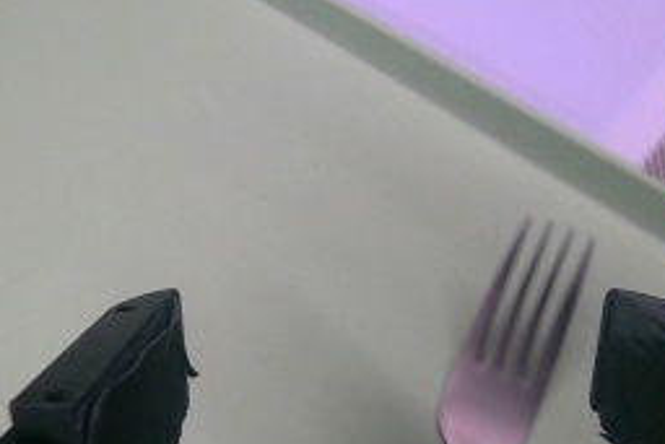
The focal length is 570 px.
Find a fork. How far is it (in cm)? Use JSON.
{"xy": [500, 377], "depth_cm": 15.3}
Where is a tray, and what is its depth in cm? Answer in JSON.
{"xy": [79, 144], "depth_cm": 20.3}
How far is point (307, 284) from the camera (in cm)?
17.1
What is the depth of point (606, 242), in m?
0.164
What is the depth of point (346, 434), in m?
0.153
